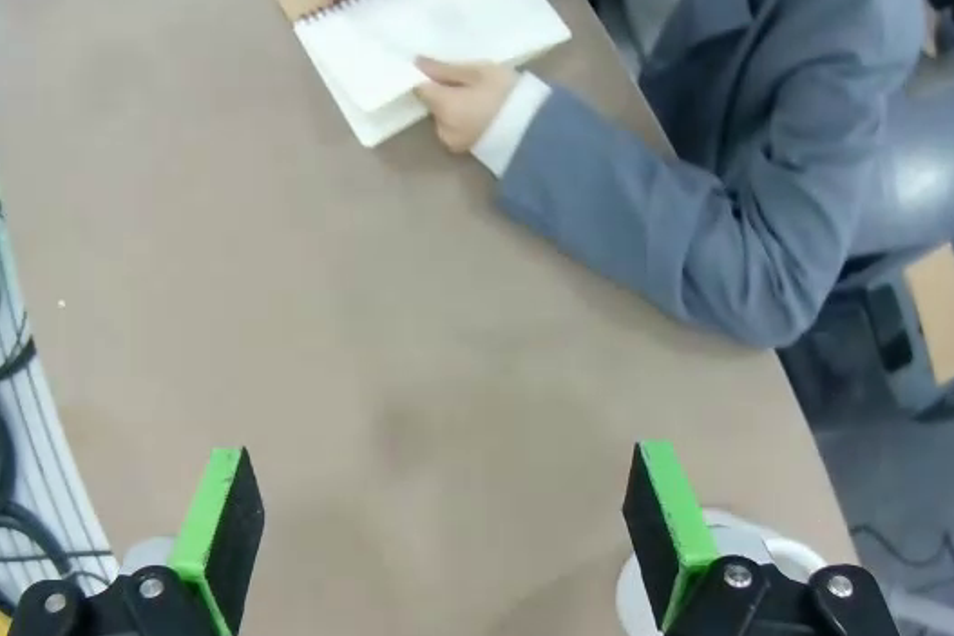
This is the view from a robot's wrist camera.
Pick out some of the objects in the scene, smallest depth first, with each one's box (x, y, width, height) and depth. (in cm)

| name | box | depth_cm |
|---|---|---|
| white paper | [317, 65, 112, 84] | 53.3 |
| white paper | [295, 14, 132, 98] | 53.8 |

